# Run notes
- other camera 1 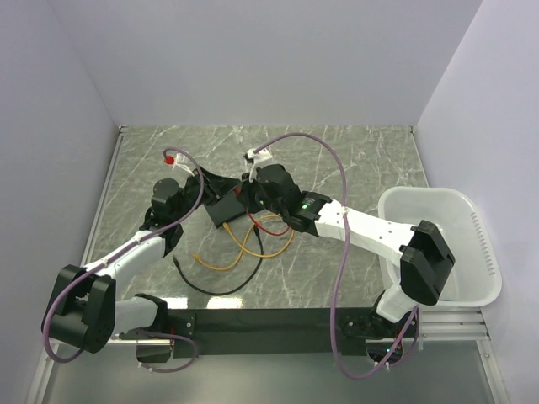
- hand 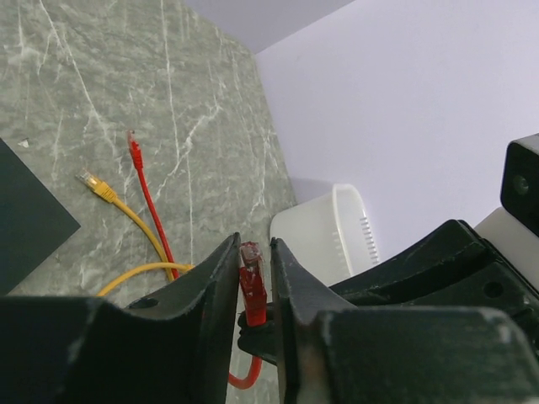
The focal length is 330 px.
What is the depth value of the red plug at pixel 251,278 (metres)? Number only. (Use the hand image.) 0.135
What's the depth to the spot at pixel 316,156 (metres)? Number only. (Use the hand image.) 0.822
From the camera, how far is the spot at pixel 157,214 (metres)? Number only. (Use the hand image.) 0.396
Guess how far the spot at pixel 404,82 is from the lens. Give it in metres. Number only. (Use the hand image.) 0.723
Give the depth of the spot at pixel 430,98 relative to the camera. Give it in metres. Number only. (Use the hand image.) 0.705
